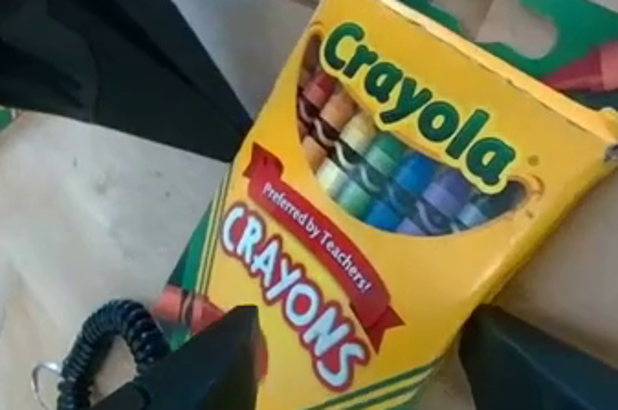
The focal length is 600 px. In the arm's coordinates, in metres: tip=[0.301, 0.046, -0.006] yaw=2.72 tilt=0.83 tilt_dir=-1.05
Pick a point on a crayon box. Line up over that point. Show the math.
Crayon box: at (431, 141)
Spot straight below the gripper: (384, 338)
Error right in the picture ≈ 0.010 m
Error up in the picture ≈ 0.035 m
Picture right, in the arm's axes = (cos(yaw), sin(yaw)) = (cos(2.72), sin(2.72)) = (-0.912, 0.409)
Picture up, in the arm's axes = (-sin(yaw), cos(yaw)) = (-0.409, -0.912)
Move = error right · picture right + error up · picture up = 0.010 · (-0.912, 0.409) + 0.035 · (-0.409, -0.912) = (-0.023, -0.028) m
Goal = tip + move = (0.301, 0.046) + (-0.023, -0.028) = (0.278, 0.018) m
Length of the move = √((-0.023)² + (-0.028)²) = 0.036 m
Already lined up (within 0.02 m)? 0.036 ≥ 0.02, so no
